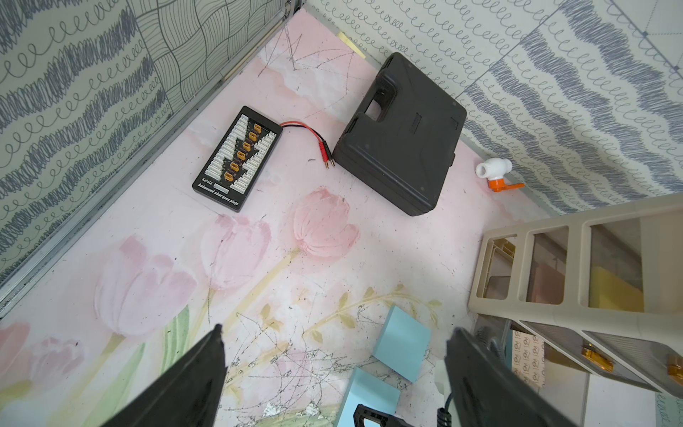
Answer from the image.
### From the fingertips, how far forward (along the gripper axis) is the black case located at (397, 153)? No need to be exact. Reply in plain English.
The gripper's remaining advance to be level with the black case located at (397, 153) is 0.32m.

### Is the black charging board located at (226, 178) to your left, gripper-wise? (Y/N)
Y

### Does the TCP fall short of the black charging board located at (226, 178) after 0.3m along its heading? (Y/N)
N

### Please report the left/right offset of the black case located at (397, 153) from the gripper. No need to be exact. Reply in plain English.
I need to move sideways to line up with the black case located at (397, 153), and the move is 0.10m right.

